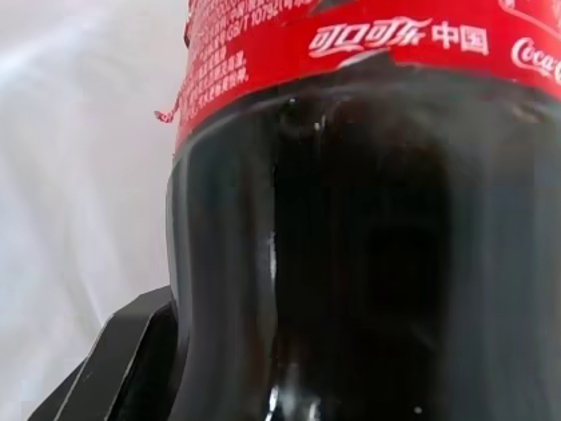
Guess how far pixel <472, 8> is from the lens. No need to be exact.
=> 6 cm.
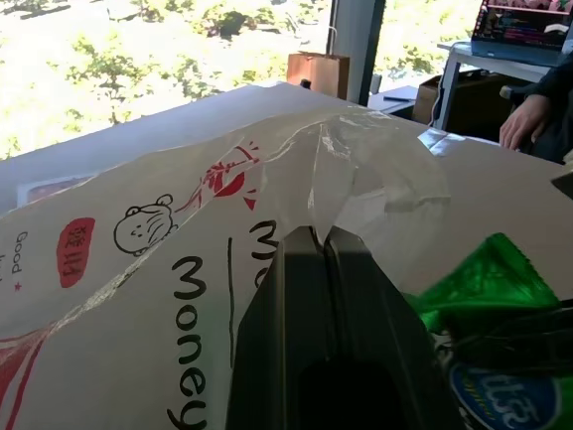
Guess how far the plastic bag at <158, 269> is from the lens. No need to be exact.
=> 10 cm.
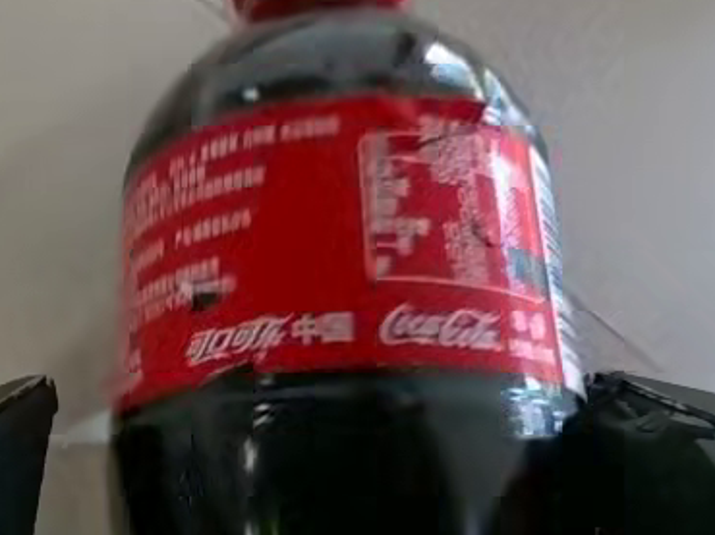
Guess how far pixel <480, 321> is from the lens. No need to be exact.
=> 8 cm.
